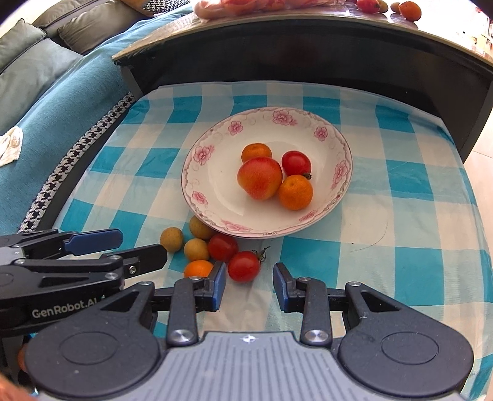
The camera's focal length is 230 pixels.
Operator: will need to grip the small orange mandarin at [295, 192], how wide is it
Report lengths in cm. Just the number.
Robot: 3.4
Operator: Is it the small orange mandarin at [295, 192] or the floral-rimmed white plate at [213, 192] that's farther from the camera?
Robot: floral-rimmed white plate
